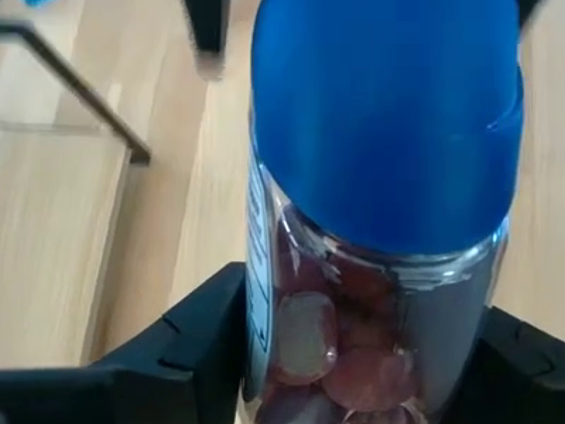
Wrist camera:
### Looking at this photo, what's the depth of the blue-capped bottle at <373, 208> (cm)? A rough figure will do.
6

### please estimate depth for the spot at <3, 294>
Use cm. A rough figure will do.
34

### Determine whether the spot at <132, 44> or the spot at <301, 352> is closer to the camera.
spot at <301, 352>

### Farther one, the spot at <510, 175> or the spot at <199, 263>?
spot at <199, 263>

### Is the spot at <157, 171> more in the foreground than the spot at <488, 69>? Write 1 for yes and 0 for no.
0

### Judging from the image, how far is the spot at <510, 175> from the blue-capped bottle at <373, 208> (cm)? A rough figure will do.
2

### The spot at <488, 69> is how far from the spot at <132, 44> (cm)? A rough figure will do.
45

